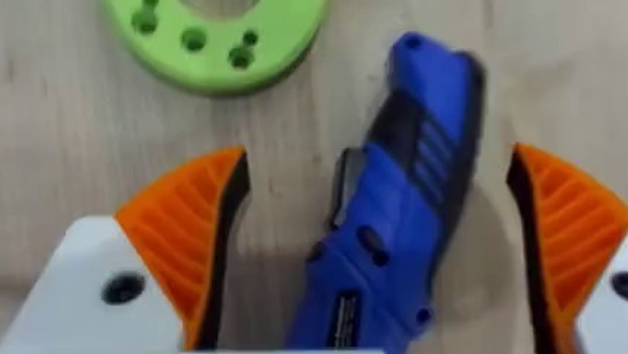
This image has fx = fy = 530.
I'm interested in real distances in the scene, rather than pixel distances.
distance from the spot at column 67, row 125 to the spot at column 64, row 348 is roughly 0.13 meters
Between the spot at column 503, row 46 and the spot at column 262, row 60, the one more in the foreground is the spot at column 262, row 60.
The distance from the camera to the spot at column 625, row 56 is 0.27 meters.
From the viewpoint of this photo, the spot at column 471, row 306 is 0.25 meters away.
